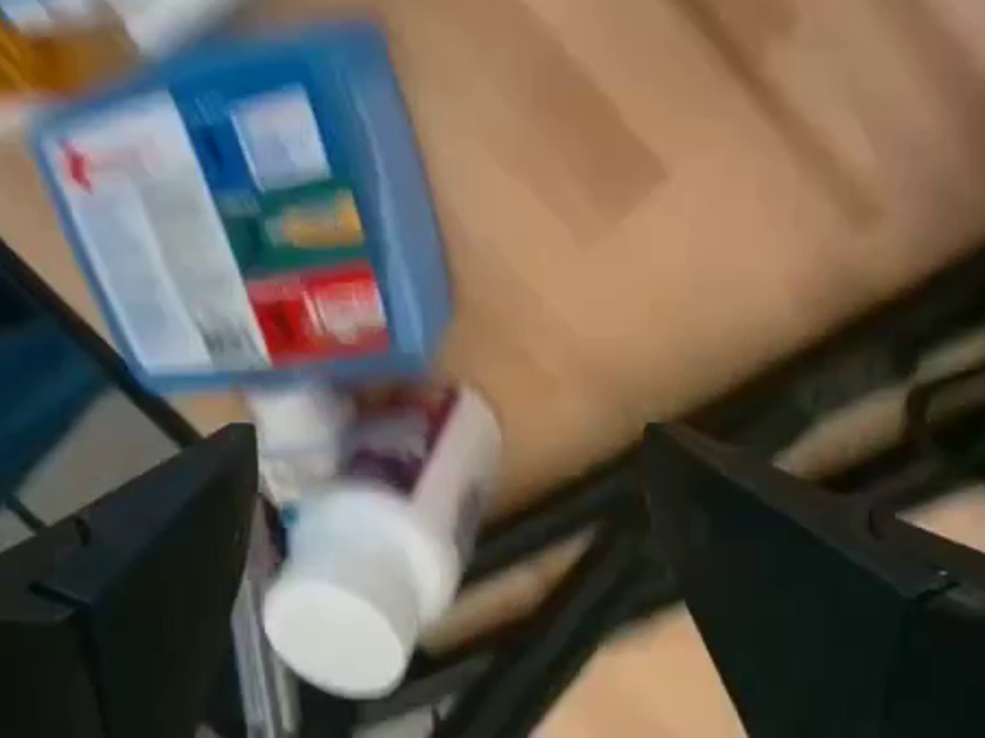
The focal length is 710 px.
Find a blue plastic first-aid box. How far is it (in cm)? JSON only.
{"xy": [233, 169], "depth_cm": 26.6}
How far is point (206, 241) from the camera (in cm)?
28.5
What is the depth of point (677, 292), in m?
0.279
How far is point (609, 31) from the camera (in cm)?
24.3
